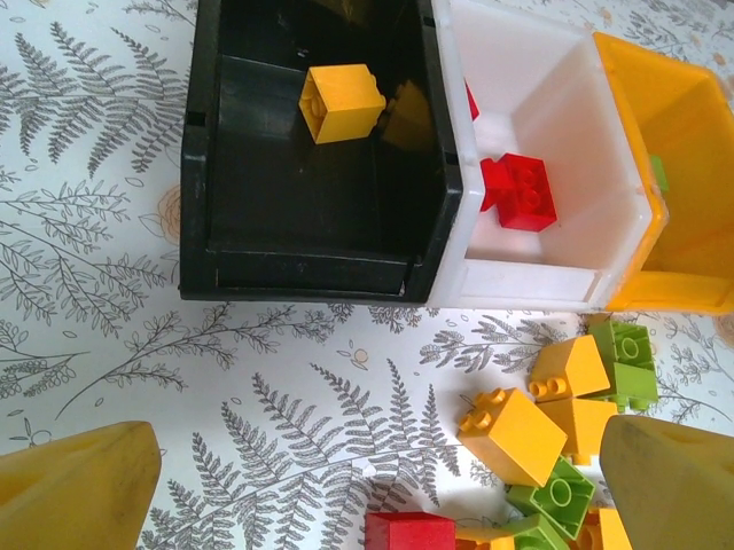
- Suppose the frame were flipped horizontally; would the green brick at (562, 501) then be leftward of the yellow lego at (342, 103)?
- yes
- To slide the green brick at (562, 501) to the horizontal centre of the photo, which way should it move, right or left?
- left
